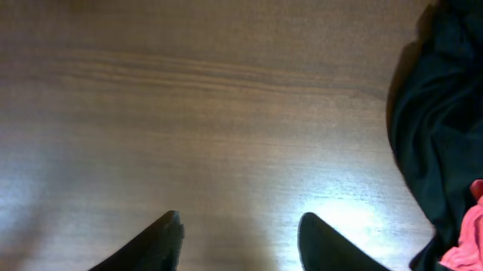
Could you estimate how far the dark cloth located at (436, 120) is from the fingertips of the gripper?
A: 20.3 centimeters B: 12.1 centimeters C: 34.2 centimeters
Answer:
C
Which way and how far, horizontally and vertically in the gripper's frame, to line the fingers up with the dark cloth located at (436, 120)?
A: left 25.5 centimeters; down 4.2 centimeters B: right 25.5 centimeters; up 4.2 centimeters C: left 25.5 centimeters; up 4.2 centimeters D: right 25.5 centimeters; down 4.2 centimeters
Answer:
D
